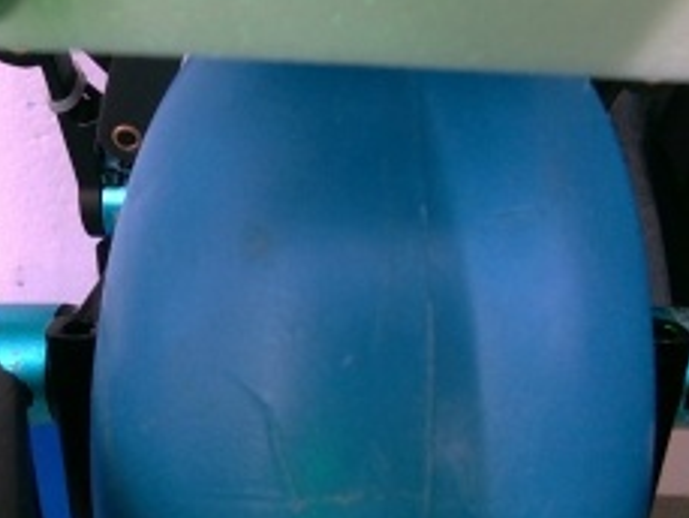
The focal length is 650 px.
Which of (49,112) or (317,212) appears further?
(49,112)

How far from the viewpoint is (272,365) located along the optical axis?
0.199 feet

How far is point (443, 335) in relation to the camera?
0.203ft

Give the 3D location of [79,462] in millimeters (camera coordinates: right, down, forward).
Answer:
(-35, 27, 82)

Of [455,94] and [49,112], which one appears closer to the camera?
[455,94]

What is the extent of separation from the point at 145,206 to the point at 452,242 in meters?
0.032

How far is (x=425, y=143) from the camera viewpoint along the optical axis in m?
0.065

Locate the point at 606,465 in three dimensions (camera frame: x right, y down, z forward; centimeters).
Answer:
(2.5, 2.0, 6.6)

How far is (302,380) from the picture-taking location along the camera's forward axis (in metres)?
0.061

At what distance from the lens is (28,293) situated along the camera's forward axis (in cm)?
28.2

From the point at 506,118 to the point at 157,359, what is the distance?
1.68 inches

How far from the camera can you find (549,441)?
0.063 metres

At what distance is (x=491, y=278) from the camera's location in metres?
0.063

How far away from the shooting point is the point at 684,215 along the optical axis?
1.161 ft

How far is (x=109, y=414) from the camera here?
6.6 centimetres

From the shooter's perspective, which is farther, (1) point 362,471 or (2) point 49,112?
(2) point 49,112

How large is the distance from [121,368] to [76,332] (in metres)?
0.022

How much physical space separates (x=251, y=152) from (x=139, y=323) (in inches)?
0.83

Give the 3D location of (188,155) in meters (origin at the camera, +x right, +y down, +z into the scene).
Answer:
(-0.017, -0.011, 0.068)

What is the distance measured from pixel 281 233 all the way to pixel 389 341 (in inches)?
0.57
